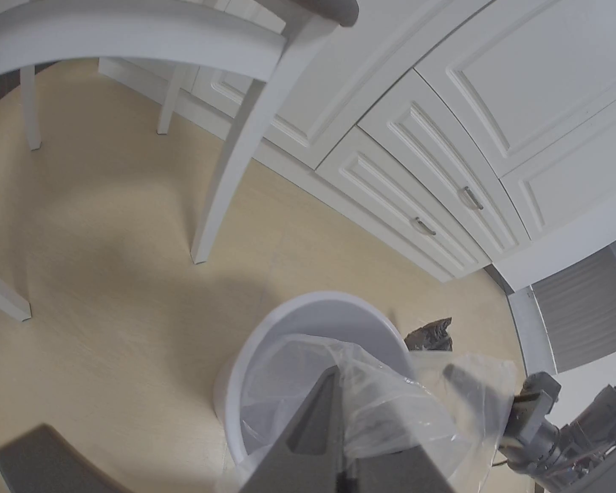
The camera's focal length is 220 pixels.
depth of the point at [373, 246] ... 74.4 cm.
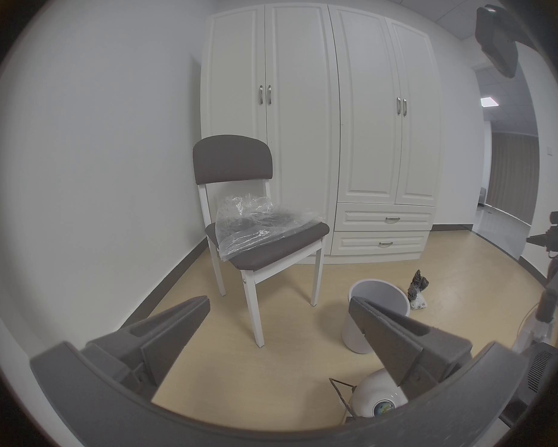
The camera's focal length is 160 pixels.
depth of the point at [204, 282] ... 88.6 cm.
